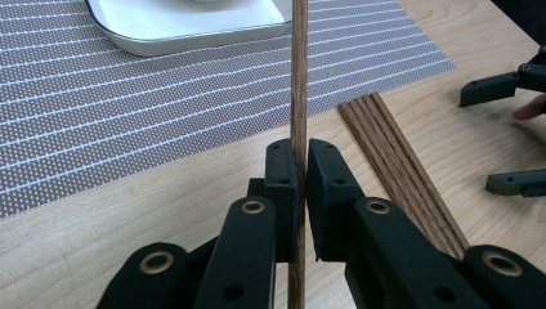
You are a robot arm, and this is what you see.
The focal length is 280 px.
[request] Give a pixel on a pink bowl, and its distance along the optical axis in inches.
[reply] No pink bowl in view.
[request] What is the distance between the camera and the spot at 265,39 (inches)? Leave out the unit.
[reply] 8.7
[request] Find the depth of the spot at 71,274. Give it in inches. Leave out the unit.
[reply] 4.8
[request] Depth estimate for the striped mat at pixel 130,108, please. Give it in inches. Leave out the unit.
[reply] 6.5
